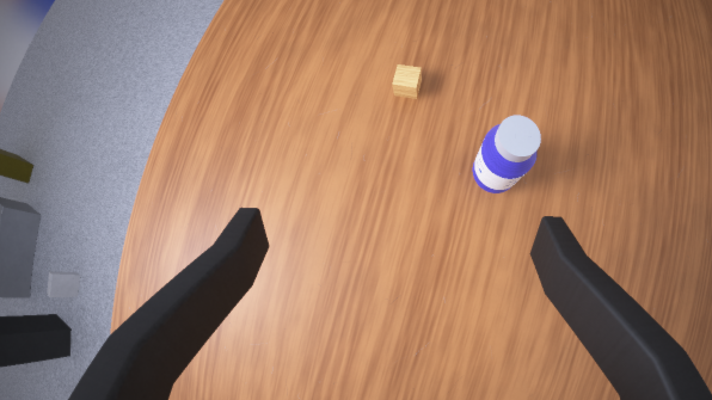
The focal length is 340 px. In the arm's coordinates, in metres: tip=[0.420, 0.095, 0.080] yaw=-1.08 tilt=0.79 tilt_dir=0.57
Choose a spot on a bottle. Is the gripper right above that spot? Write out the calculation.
Bottle: at (507, 154)
Going straight down, the gripper lands at: (415, 251)
Error right in the picture ~ 0.064 m
Error up in the picture ~ 0.062 m
Picture right, in the arm's axes = (cos(yaw), sin(yaw)) = (cos(-1.08), sin(-1.08)) = (0.471, -0.882)
Picture up, in the arm's axes = (-sin(yaw), cos(yaw)) = (0.882, 0.471)
Move = error right * picture right + error up * picture up = 0.064 * (0.471, -0.882) + 0.062 * (0.882, 0.471) = (0.085, -0.027) m
New position = tip + move = (0.420, 0.095) + (0.085, -0.027) = (0.505, 0.068) m
Length of the move = sqrt(0.085**2 + (-0.027)**2) = 0.089 m
Lined up (within 0.02 m)? 0.089 >= 0.02, so no
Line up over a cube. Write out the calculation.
Cube: at (406, 81)
Going straight down, the gripper lands at: (415, 251)
Error right in the picture ~ -0.009 m
Error up in the picture ~ 0.152 m
Picture right, in the arm's axes = (cos(yaw), sin(yaw)) = (cos(-1.08), sin(-1.08)) = (0.471, -0.882)
Picture up, in the arm's axes = (-sin(yaw), cos(yaw)) = (0.882, 0.471)
Move = error right * picture right + error up * picture up = -0.009 * (0.471, -0.882) + 0.152 * (0.882, 0.471) = (0.130, 0.080) m
New position = tip + move = (0.420, 0.095) + (0.130, 0.080) = (0.550, 0.175) m
Length of the move = sqrt(0.130**2 + 0.080**2) = 0.153 m
Lined up already (within 0.02 m)? 0.153 >= 0.02, so no
